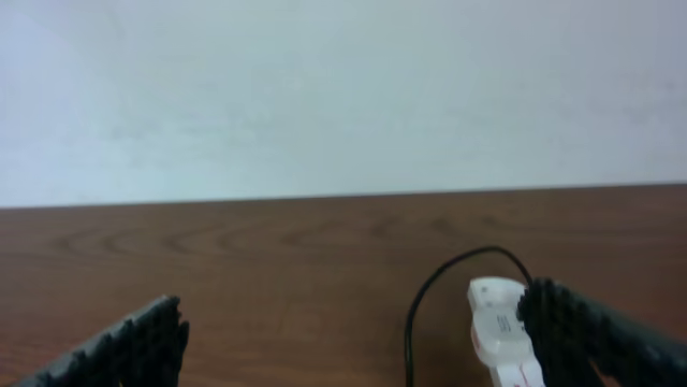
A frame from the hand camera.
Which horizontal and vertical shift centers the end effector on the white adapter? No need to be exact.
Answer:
14 cm to the right; 18 cm down.
